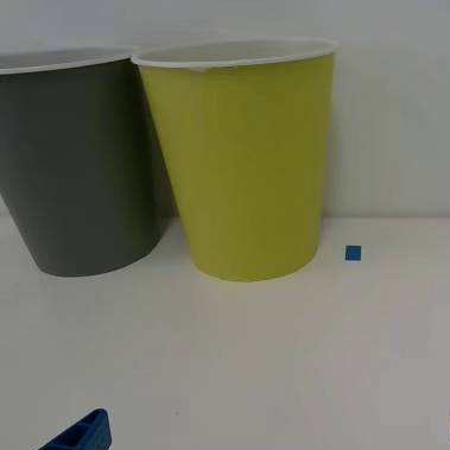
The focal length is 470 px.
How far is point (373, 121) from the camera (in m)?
0.591
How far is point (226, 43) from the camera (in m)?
0.547
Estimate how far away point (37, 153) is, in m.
0.453
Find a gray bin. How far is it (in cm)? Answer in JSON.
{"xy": [76, 168], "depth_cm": 47.4}
